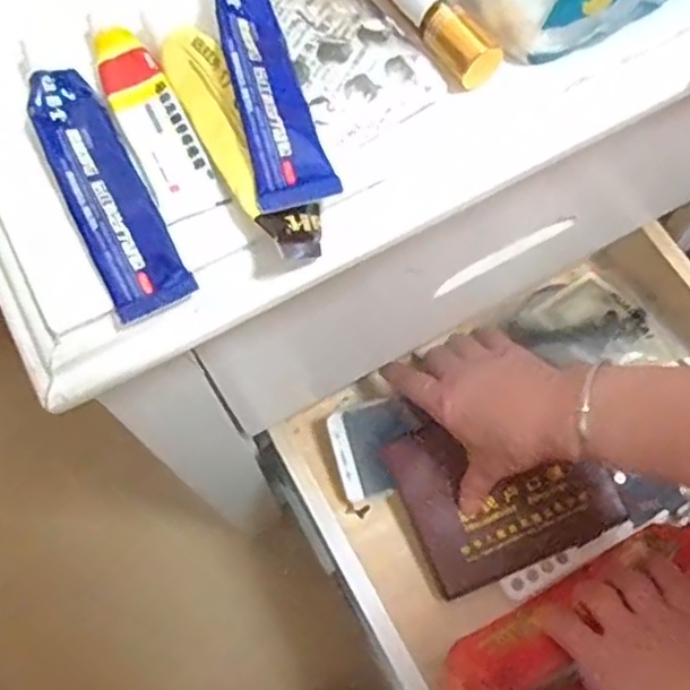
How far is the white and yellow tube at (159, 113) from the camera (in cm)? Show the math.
Edges: (104, 28), (197, 214)
Actual size ≈ 7.7 cm
Size in pixels = √((197 − 104)² + (214 − 28)²) = 208 px
Focal length ≈ 730 px
Distance = focal length × actual size / size in pixels = 730 × 7.7 / 208 = 27.0 cm
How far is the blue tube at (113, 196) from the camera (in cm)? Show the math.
Edges: (42, 70), (161, 309)
Actual size ≈ 9.4 cm
Size in pixels = √((161 − 42)² + (309 − 70)²) = 267 px
Distance = focal length × actual size / size in pixels = 730 × 9.4 / 267 = 25.7 cm
